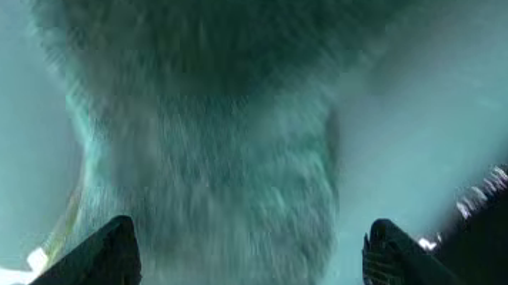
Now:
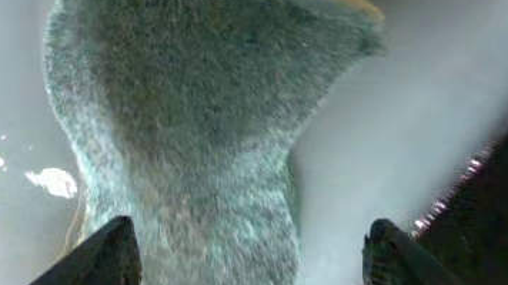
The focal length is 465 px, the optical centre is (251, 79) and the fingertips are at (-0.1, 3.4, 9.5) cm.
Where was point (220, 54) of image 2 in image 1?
out of view
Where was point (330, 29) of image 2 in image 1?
out of view
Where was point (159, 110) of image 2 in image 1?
[170, 55]
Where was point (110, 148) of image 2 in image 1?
[112, 104]
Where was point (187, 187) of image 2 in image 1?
[205, 151]
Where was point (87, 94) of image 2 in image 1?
[80, 34]
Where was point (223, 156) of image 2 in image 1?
[250, 113]
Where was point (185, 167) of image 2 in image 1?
[203, 127]
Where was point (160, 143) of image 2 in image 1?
[172, 97]
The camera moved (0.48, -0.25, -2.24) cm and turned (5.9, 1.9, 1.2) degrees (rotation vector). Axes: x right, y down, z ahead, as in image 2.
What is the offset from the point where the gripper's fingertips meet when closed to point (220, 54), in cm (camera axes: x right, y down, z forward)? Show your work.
Match in image 1: out of view, so can't triangulate
Depth by eye ≈ 9.8 cm
Right of the camera = (x - centre x) · depth / focal length = (220 - 251) · 9.8 / 465 = -0.7 cm
Down from the camera = (y - centre y) · depth / focal length = (54 - 79) · 9.8 / 465 = -0.5 cm
From the fingertips = (right, down, depth) - fingertips = (-0.7, -0.5, 9.8) - (-0.1, 3.4, 9.5) = (-0.6, -3.9, 0.3) cm
Between the fingers? no
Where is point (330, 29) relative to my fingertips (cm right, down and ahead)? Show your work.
Match in image 1: out of view, so can't triangulate
Depth by eye ≈ 9.7 cm
Right of the camera = (x - centre x) · depth / focal length = (330 - 251) · 9.7 / 465 = 1.6 cm
Down from the camera = (y - centre y) · depth / focal length = (29 - 79) · 9.7 / 465 = -1.0 cm
From the fingertips = (right, down, depth) - fingertips = (1.6, -1.0, 9.7) - (-0.1, 3.4, 9.5) = (1.7, -4.4, 0.2) cm
Between the fingers? no
